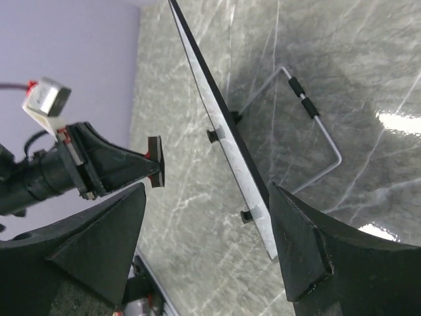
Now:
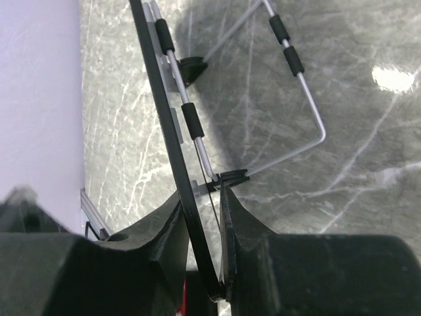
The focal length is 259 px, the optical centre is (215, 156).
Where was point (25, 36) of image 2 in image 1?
[93, 89]
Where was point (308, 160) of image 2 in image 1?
[320, 184]
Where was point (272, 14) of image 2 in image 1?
[289, 77]
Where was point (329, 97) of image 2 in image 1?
[333, 136]
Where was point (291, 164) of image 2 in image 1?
[306, 188]
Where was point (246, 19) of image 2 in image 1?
[271, 80]
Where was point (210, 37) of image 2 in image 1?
[243, 91]
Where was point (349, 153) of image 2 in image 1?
[350, 178]
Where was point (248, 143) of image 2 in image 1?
[272, 173]
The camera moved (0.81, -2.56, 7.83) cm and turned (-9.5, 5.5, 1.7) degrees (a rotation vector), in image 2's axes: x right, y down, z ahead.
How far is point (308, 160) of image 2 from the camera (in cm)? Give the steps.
Match in image 1: (320, 184)
Lens distortion: small
With the camera's turn undone = (320, 184) rotated by (9.5, -5.5, -1.7) degrees = (292, 138)
Shift in y = 138 - 160 = -22 px
Pixels from centre = 138 - 156 = -18 px
Depth = (focal length * move down - pixels from centre * move ahead) / shift = (259 * (-2.56) - (-18) * 7.83) / (-22) = (-663.04 - (-140.94)) / (-22) = -522.1 / (-22) = 23.7 cm
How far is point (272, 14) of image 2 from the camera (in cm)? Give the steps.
Match in image 1: (289, 77)
Lens distortion: small
With the camera's turn undone = (289, 77) rotated by (9.5, -5.5, -1.7) degrees = (264, 28)
Shift in y = 28 - 14 = 14 px
Pixels from centre = 28 - 156 = -128 px
Depth = (focal length * move down - pixels from centre * move ahead) / shift = (259 * (-2.56) - (-128) * 7.83) / 14 = (-663.04 - (-1002.24)) / 14 = 339.2 / 14 = 24.2 cm
